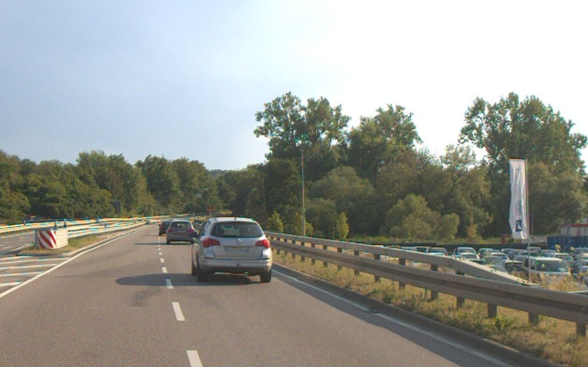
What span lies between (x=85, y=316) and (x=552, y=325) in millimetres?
6773

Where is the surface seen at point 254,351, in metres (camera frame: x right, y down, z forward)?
(-0.46, 1.87, 10.71)

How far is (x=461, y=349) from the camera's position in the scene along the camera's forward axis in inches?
442

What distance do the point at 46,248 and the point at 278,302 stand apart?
2249 cm

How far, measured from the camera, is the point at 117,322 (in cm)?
1322

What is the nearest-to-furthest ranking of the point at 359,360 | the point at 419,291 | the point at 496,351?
1. the point at 359,360
2. the point at 496,351
3. the point at 419,291

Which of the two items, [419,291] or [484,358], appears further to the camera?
[419,291]

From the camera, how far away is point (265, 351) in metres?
10.7

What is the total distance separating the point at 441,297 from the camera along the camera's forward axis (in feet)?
52.7

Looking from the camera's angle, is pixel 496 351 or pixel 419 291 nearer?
pixel 496 351

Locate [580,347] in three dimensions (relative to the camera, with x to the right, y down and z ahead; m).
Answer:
(3.07, 1.69, 10.24)

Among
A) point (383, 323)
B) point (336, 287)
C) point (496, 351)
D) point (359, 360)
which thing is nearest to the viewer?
point (359, 360)

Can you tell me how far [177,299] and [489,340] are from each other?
741cm

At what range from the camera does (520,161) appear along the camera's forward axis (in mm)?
50903

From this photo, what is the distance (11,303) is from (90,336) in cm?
481

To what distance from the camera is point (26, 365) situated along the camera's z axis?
9310 mm

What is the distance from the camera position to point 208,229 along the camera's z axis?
865 inches

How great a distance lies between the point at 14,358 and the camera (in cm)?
976

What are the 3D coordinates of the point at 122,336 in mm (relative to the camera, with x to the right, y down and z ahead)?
(-2226, 1893, 11821)

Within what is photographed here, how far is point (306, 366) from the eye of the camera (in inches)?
381

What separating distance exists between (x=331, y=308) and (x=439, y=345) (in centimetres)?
469

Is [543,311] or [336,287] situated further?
[336,287]

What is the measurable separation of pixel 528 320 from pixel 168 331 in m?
4.72
